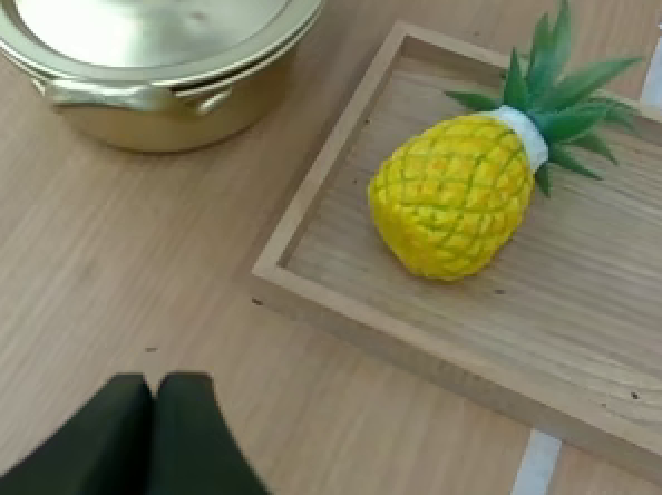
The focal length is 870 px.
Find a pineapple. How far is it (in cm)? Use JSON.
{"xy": [451, 197], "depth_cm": 32.8}
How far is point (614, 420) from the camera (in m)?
0.32
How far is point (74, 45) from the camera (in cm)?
37.0
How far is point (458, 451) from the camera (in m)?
0.34
